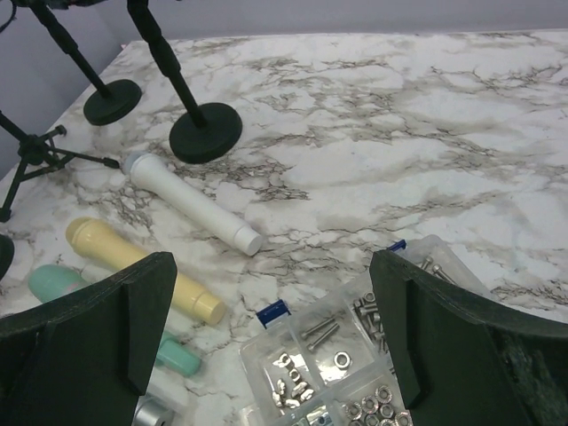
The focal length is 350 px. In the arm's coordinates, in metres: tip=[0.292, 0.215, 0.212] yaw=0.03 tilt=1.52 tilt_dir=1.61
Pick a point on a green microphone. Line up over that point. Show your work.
Green microphone: at (51, 281)
Going straight down, the gripper lands at: (337, 368)
Gap right in the image ≈ -0.300 m
Gap up in the image ≈ 0.100 m
Image right, in the arm's axes = (cos(yaw), sin(yaw)) = (cos(0.03), sin(0.03)) = (1.000, 0.030)
Image up, in the arm's axes = (-sin(yaw), cos(yaw)) = (-0.030, 1.000)
Move = gap right × image right + gap up × image up = -0.300 × (1.000, 0.030) + 0.100 × (-0.030, 1.000) = (-0.303, 0.091) m
Target = tip + move = (0.292, 0.215) + (-0.303, 0.091) = (-0.011, 0.306) m
Distance to move = √((-0.303)² + 0.091²) = 0.316 m
Lined up before the move (within 0.02 m)? 0.316 ≥ 0.02, so no
